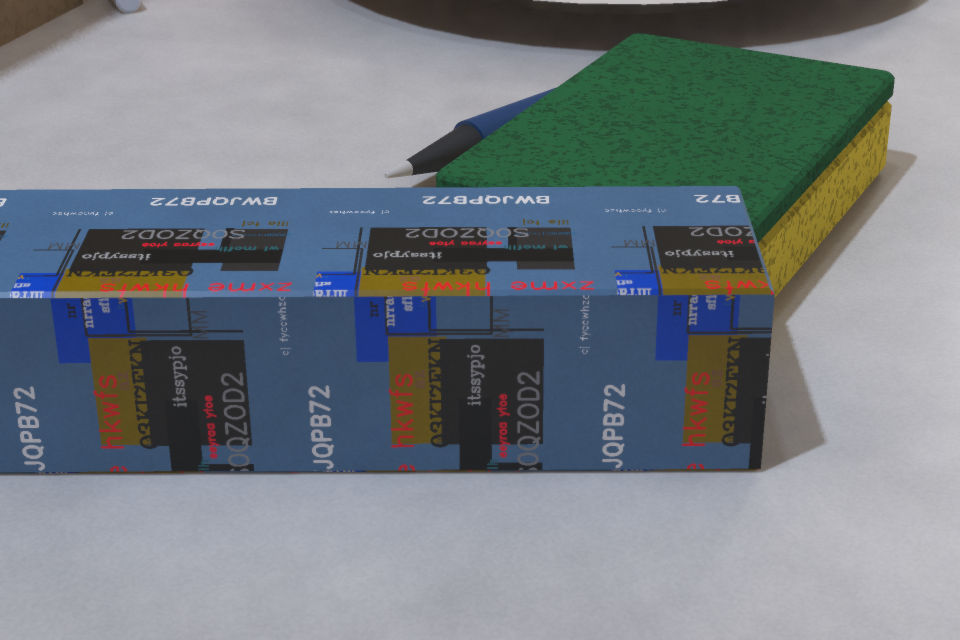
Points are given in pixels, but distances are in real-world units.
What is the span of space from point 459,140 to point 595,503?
0.145m

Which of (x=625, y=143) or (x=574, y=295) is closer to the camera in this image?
(x=574, y=295)

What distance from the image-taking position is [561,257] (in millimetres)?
298

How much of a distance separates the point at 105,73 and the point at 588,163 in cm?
18.6

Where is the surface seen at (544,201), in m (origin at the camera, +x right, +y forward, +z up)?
(0.012, 0.319, 0.022)

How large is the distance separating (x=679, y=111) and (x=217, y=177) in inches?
4.51

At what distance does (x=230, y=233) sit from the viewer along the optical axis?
308 millimetres

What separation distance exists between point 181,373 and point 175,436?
0.013m

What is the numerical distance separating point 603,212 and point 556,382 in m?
0.038

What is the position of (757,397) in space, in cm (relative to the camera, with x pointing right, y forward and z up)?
(4.7, 29.6, -1.3)

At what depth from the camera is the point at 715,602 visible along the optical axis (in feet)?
0.884

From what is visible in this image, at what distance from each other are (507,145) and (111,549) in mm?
134

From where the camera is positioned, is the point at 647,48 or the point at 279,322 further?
the point at 647,48

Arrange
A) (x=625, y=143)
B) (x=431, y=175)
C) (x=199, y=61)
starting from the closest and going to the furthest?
(x=625, y=143), (x=431, y=175), (x=199, y=61)

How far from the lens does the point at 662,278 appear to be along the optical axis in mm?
290

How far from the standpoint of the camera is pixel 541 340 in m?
0.291

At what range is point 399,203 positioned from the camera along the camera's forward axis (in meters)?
0.319

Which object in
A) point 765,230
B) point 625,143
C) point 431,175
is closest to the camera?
point 765,230

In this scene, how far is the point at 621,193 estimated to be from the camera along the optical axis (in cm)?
32.2

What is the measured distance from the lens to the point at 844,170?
1.270 feet

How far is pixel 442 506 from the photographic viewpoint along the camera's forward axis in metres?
0.294

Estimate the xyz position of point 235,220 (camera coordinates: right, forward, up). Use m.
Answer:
(-0.044, 0.313, 0.018)
